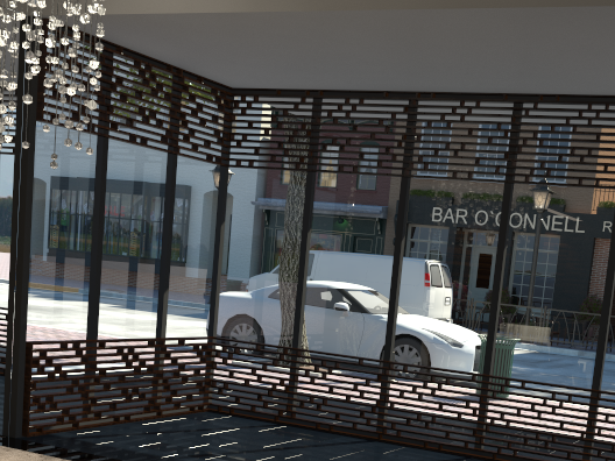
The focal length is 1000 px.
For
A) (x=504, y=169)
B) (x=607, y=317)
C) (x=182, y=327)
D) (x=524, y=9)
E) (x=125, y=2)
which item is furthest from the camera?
(x=182, y=327)

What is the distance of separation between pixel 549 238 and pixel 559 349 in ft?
2.79

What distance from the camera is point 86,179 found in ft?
25.0

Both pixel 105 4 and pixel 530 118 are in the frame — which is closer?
pixel 105 4

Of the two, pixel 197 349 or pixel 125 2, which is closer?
pixel 125 2

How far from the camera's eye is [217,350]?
8910 mm

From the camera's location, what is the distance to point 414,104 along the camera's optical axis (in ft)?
26.9

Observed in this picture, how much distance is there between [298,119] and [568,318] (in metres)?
2.86

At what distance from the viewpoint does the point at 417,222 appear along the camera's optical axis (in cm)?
816

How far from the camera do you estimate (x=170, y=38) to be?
24.0 feet

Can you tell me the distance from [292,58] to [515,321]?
8.31ft

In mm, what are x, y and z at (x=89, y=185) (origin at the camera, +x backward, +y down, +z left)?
(-7649, -299, 1578)

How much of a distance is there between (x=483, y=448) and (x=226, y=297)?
2.70 metres

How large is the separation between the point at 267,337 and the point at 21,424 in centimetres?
242

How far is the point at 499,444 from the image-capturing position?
7.66 m

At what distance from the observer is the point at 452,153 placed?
8062mm

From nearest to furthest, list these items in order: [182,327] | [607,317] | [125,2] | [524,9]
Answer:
[524,9] → [125,2] → [607,317] → [182,327]

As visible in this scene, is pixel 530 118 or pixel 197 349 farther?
pixel 197 349

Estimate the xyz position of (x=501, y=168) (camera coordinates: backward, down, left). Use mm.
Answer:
(-7812, -468, -1483)

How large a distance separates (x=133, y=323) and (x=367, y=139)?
238 cm

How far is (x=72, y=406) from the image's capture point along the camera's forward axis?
24.3ft

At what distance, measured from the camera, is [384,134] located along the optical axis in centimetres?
830

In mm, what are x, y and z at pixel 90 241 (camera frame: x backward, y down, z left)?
(-7675, 102, 1594)
